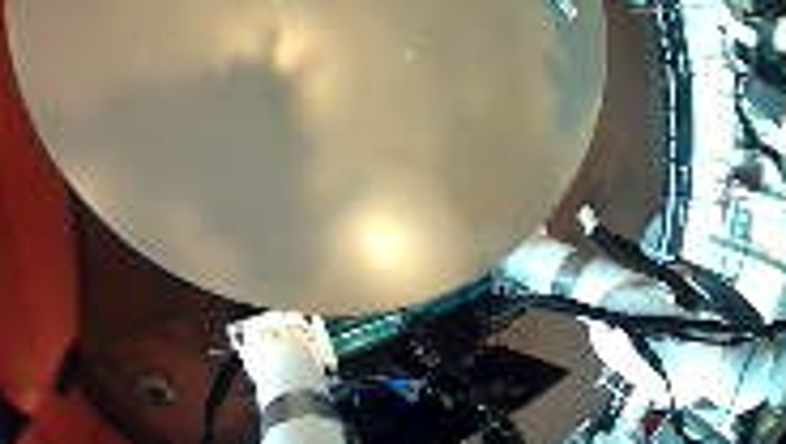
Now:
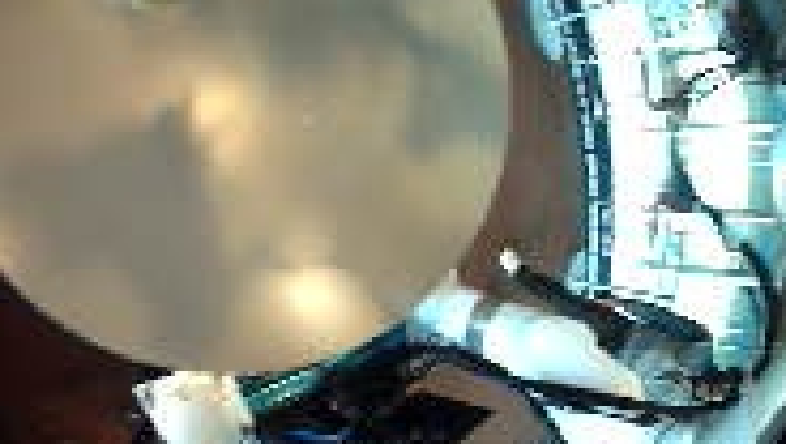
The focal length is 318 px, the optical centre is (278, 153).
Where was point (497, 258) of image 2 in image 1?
[576, 214]
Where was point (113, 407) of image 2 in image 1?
[197, 343]
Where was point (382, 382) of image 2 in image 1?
[463, 331]
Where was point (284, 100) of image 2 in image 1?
[378, 31]
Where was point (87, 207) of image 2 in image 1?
[185, 143]
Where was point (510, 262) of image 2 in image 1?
[590, 220]
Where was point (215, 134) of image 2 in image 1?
[308, 66]
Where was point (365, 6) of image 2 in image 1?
out of view
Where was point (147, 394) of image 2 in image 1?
[237, 333]
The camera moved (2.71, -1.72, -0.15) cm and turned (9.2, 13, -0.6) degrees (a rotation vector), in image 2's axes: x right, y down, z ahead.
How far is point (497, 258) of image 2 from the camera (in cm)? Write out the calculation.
In image 1: (576, 214)
Lens distortion: too large to triangulate
Depth ≈ 166.6 cm
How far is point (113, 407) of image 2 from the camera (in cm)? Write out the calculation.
In image 1: (197, 343)
Lens distortion: too large to triangulate
Depth ≈ 90.1 cm
